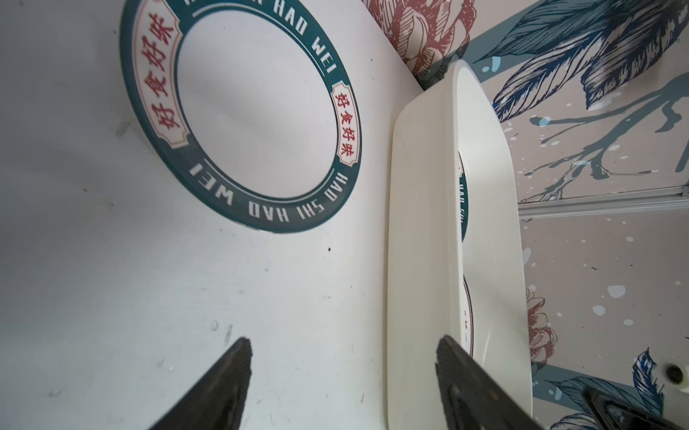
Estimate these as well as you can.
[INFO] true distance the spot at (x=522, y=205) to the spot at (x=276, y=347): 0.906 m
[INFO] the spot at (x=392, y=361) z distance from camera: 0.253 m
[INFO] distance camera to the spot at (x=239, y=116): 0.169 m
[INFO] measured depth of the spot at (x=617, y=42): 0.334 m
[INFO] estimated depth of the spot at (x=522, y=205): 0.804 m
[INFO] depth reading for the spot at (x=542, y=344): 0.689 m
[INFO] relative depth the spot at (x=276, y=347) wrt the spot at (x=182, y=18): 0.032 m
